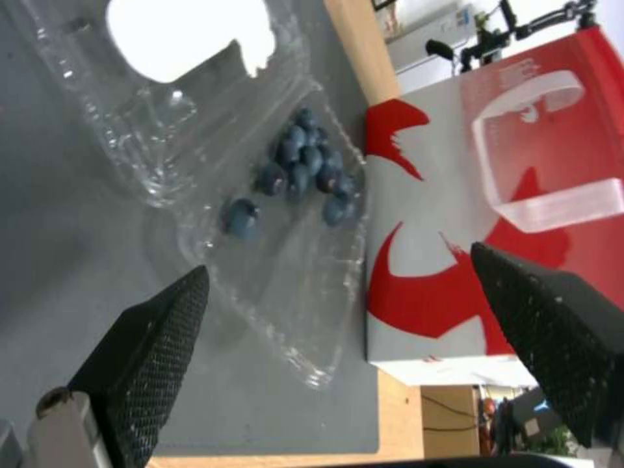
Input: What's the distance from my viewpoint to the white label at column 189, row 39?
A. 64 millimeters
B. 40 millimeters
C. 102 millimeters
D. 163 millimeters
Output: D.
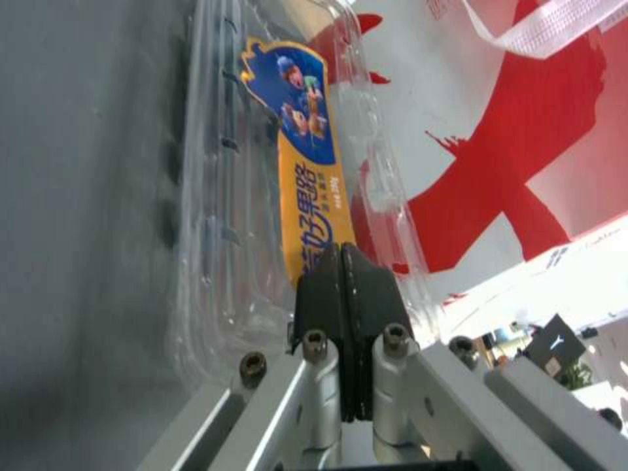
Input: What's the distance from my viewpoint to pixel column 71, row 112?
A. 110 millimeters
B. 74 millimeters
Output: A.
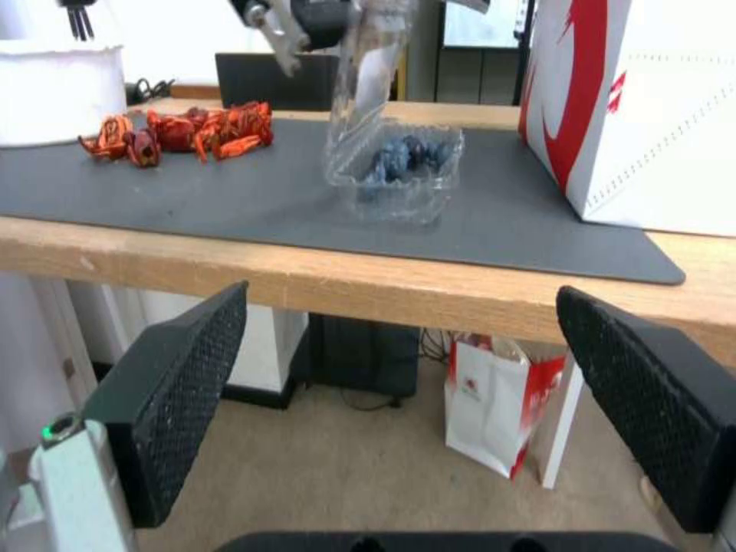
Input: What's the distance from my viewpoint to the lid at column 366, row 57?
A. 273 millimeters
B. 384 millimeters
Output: A.
